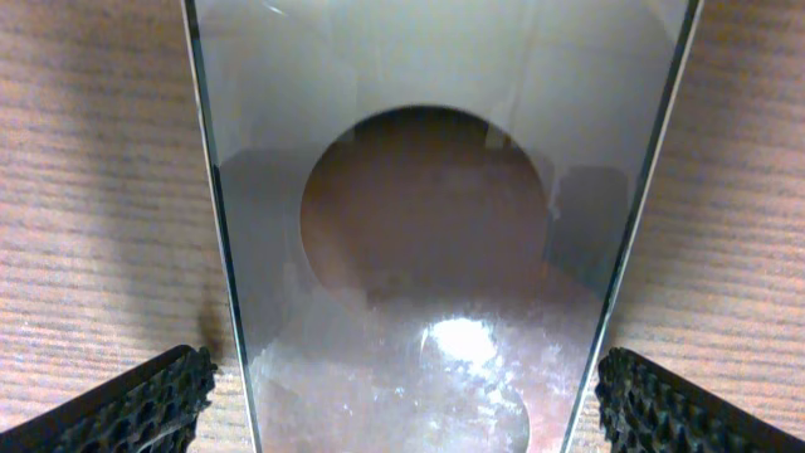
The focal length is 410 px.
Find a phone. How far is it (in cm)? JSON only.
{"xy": [432, 131], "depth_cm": 7.7}
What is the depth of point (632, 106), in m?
0.07
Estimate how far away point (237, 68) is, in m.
0.07
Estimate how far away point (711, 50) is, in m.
0.07
